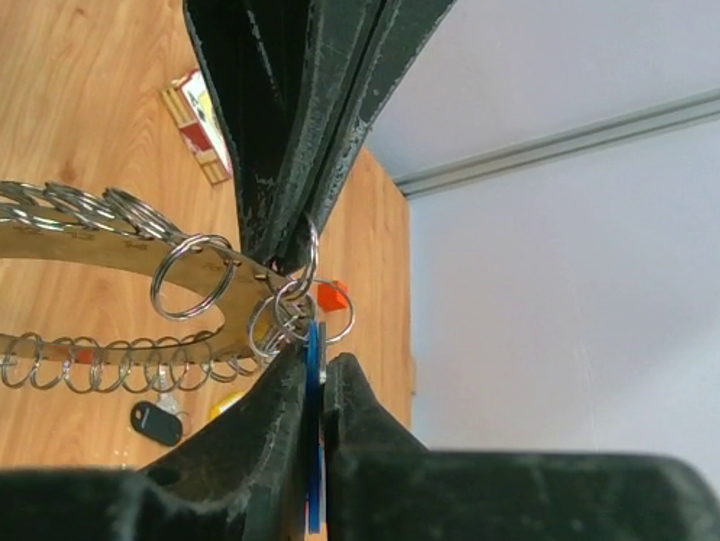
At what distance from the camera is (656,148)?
891mm

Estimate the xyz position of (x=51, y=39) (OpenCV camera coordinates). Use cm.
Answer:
(-20.9, -15.5, 41.6)

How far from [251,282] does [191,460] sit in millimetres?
71

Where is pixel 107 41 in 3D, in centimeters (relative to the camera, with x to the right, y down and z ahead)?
(-19.0, -17.2, 46.6)

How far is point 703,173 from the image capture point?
84.5 centimetres

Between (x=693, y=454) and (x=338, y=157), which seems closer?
(x=338, y=157)

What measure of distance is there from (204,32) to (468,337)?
770mm

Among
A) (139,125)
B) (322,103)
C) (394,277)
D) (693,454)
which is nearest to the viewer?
(322,103)

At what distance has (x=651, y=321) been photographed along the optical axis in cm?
78.8

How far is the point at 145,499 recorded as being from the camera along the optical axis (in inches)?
1.42

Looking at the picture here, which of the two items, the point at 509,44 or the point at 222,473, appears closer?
the point at 222,473

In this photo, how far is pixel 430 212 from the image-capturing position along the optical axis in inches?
40.14

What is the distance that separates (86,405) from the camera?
382 millimetres

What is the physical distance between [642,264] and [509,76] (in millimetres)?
308

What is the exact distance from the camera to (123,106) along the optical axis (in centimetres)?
46.6

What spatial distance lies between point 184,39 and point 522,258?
1.838ft

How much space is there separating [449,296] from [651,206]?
301 millimetres

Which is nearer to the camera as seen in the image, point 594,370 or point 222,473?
point 222,473

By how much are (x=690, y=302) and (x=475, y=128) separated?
38.3cm

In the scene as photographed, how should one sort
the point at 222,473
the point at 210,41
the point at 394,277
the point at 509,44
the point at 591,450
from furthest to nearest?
the point at 394,277, the point at 509,44, the point at 591,450, the point at 210,41, the point at 222,473

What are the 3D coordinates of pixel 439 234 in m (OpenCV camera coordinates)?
(0.125, -0.057, 0.994)

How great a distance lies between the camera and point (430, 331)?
0.921 metres

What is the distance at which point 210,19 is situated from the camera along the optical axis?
0.527 feet
